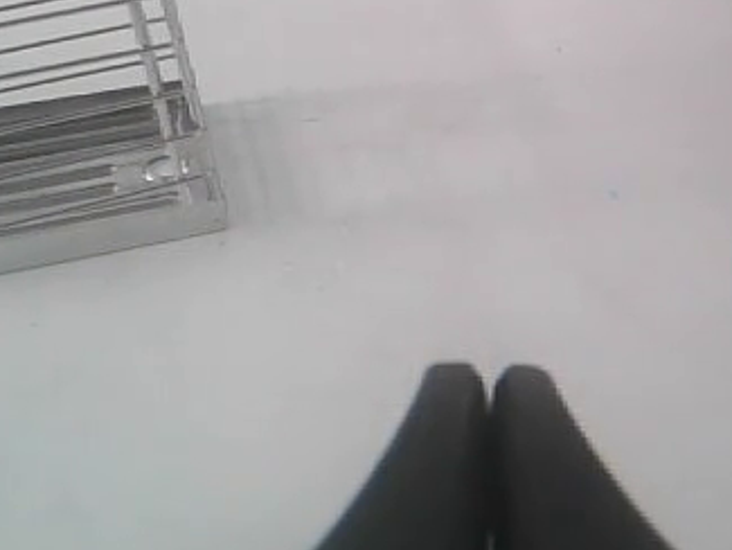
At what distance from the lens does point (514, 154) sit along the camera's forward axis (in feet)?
1.540

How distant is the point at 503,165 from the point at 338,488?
17.6cm

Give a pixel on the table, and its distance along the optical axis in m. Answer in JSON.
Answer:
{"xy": [701, 246], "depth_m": 0.413}

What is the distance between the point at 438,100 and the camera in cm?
50.8

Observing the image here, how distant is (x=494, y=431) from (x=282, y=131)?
1.326 ft

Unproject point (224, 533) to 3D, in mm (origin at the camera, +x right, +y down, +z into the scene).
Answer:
(-39, 72, 332)

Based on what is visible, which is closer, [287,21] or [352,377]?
[352,377]

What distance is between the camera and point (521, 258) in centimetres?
41.5

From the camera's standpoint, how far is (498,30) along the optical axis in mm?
560

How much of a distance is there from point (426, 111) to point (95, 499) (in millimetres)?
234

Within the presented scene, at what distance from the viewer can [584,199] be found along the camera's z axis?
440mm

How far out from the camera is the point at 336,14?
585 millimetres

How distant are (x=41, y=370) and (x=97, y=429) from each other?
37 millimetres

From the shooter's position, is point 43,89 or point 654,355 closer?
point 654,355

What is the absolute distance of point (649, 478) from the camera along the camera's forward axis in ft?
1.086

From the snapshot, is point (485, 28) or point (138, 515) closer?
point (138, 515)

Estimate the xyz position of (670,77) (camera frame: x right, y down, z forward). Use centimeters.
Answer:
(14.4, -9.3, 51.1)

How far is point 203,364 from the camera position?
1.265 ft
